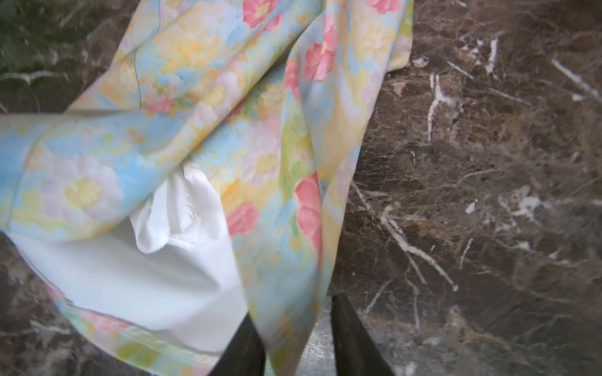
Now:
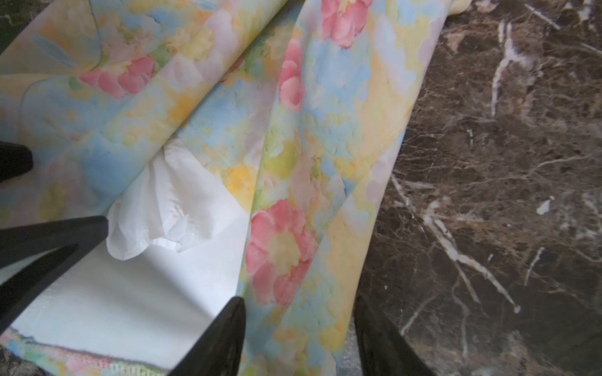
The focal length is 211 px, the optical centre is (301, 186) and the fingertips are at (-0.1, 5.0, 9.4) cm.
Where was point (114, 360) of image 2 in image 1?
[131, 324]
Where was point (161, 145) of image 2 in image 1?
[178, 164]
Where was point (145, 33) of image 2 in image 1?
[173, 87]
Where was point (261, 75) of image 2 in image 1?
[255, 116]
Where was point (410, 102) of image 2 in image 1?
[358, 128]
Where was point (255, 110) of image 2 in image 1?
[250, 140]
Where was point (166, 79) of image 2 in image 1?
[193, 119]
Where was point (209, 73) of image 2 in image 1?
[221, 115]
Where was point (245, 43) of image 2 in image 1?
[244, 94]
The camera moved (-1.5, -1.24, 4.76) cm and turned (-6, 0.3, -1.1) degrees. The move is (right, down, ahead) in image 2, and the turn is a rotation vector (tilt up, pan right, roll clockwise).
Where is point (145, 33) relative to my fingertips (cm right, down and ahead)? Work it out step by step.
In image 1: (173, 87)
Lens distortion: small, but non-square pixels can throw off triangulation
Estimated depth ~ 16.0 cm
Right of the camera ~ -11.8 cm
Down from the camera ~ -10.9 cm
Offset = (right, down, depth) - fingertips = (-11.8, -10.9, 16.0) - (-0.1, 5.0, 9.4) = (-11.7, -15.9, 6.6) cm
Would the fingertips close on that exact spot? no
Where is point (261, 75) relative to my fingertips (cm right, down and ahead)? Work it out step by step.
In image 1: (255, 116)
Lens distortion: small
Corrected for the turn = (255, 116) rotated by (6, -0.3, 1.1) degrees = (254, 89)
Shift in y = 89 - 75 = 14 px
Pixels from centre = 89 - 186 = -97 px
Depth = (focal length * move down - pixels from centre * move ahead) / shift = (211 * (-1.24) - (-97) * 4.76) / 14 = (-261.64 - (-461.72)) / 14 = 200.08 / 14 = 14.3 cm
Right of the camera ~ -2.7 cm
Down from the camera ~ -7.1 cm
Offset = (right, down, depth) - fingertips = (-2.7, -7.1, 14.3) - (-0.1, 5.0, 9.4) = (-2.6, -12.1, 4.9) cm
Would the fingertips close on that exact spot? no
